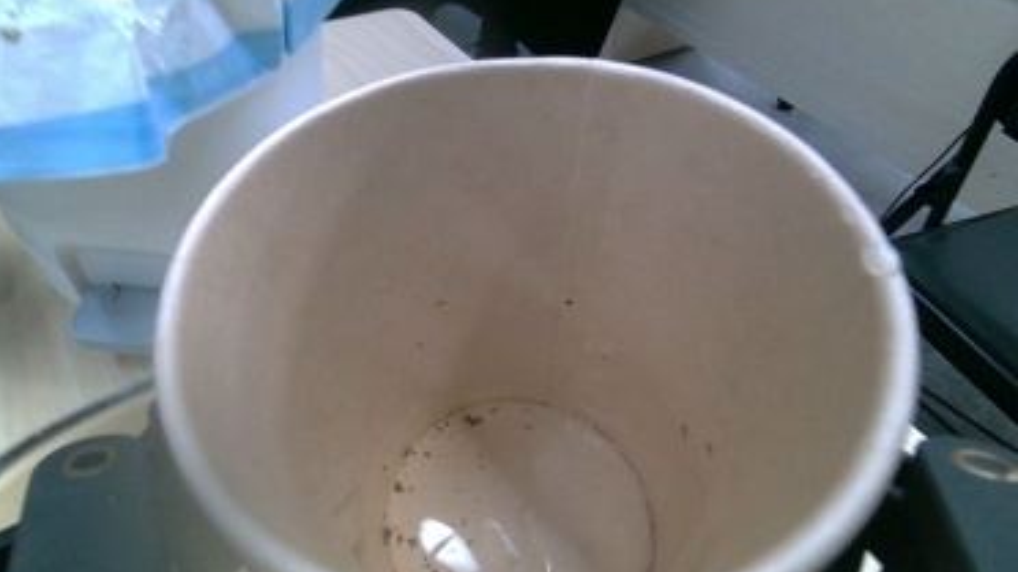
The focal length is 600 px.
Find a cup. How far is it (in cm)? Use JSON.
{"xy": [543, 269], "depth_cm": 14.6}
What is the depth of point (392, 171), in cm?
11.4
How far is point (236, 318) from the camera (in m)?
0.088
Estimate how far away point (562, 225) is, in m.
0.132
